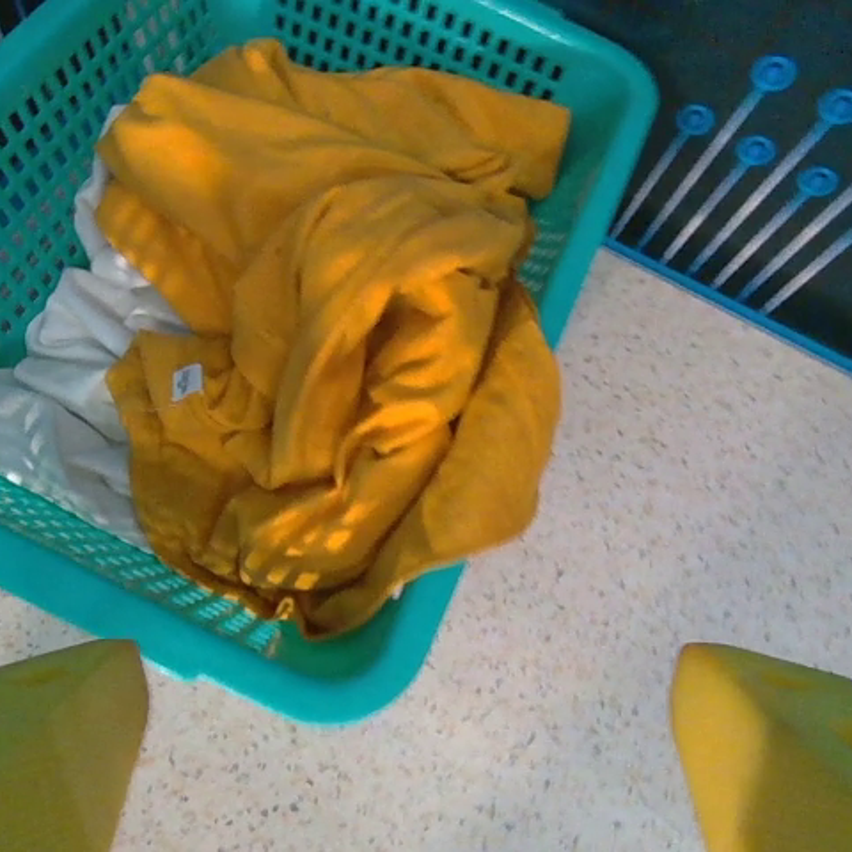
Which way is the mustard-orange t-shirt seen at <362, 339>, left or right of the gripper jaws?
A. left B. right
A

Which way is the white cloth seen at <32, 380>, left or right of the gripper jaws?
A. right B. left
B

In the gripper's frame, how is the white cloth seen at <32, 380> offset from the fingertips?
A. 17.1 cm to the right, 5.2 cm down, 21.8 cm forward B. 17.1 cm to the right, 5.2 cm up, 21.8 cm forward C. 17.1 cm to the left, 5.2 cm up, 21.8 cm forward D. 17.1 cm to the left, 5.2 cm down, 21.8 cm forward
D

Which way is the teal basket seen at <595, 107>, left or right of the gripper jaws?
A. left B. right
B

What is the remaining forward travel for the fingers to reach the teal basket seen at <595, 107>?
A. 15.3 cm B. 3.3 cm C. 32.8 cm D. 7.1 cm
C

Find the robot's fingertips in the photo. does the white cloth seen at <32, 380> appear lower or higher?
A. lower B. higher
B

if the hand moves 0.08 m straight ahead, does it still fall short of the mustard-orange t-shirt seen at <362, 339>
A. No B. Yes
B

